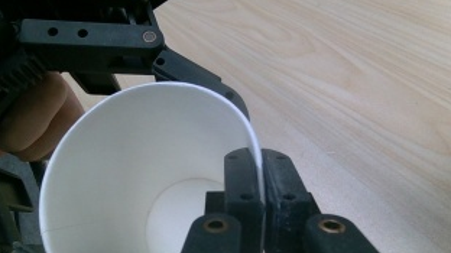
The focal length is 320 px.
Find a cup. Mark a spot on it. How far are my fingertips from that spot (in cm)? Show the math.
Where the fingertips would meet: at (251, 174), depth ≈ 11.2 cm
Cup: at (133, 169), depth ≈ 11.3 cm
Forward = object depth − fingertip depth = 11.3 − 11.2 = 0.1 cm
Right of the fingertips ≈ -4.2 cm
Down from the fingertips ≈ -0.1 cm
Straight-line distance = √(forward² + right² + down²) = √(0.1² + (-4.2)² + (-0.1)²) = 4.2 cm
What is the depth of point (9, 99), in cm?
12.1
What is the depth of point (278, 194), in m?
0.08
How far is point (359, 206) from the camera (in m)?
0.18
